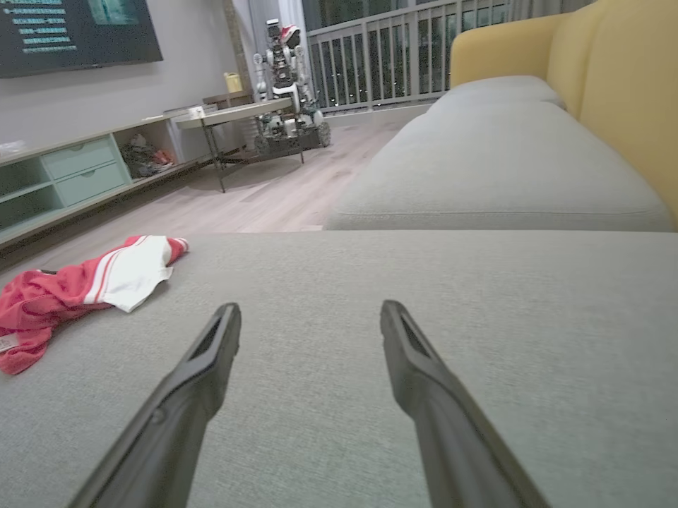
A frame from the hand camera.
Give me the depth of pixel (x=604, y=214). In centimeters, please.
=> 53.5 cm
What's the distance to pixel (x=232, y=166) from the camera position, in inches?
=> 114.8 in
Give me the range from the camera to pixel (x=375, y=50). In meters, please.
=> 3.498 m
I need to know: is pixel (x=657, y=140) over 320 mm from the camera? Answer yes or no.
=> yes
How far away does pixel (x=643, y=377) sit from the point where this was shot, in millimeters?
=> 216 mm
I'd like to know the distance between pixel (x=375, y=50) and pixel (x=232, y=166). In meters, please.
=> 1.878 m
